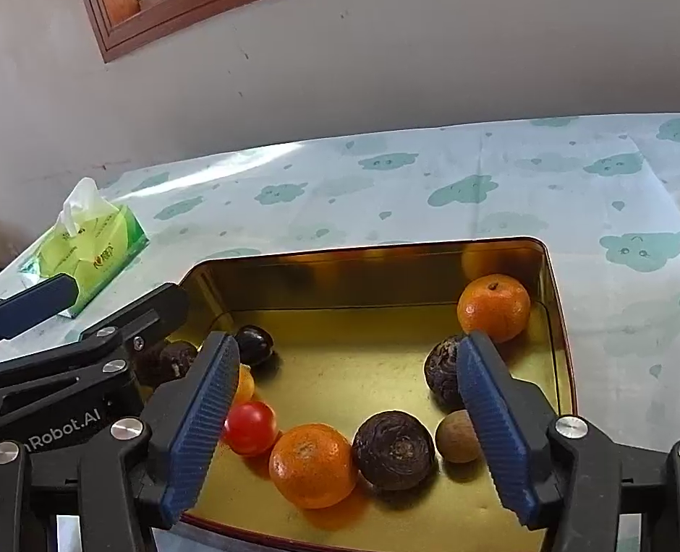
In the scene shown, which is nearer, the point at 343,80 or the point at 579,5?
the point at 579,5

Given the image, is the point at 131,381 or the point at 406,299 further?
the point at 406,299

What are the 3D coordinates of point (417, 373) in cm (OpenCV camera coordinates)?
(4.3, 5.6, 24.6)

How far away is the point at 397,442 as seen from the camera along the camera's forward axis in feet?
0.613

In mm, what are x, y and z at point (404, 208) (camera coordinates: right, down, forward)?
(57, -60, 392)

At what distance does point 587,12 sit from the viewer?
437 mm

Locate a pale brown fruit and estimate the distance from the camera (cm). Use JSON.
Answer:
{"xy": [456, 436], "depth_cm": 18.7}

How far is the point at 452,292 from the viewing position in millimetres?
272

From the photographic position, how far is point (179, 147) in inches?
33.94

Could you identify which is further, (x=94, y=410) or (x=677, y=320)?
(x=677, y=320)

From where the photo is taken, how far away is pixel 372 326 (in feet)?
0.935

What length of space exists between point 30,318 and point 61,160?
1158 mm

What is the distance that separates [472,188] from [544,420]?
338mm

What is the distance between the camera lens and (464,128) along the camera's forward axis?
497 millimetres

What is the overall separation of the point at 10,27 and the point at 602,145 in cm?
138.1

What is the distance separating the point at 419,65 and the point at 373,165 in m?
0.219

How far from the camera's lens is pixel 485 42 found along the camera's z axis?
1.716 ft

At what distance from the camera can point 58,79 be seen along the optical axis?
88.3cm
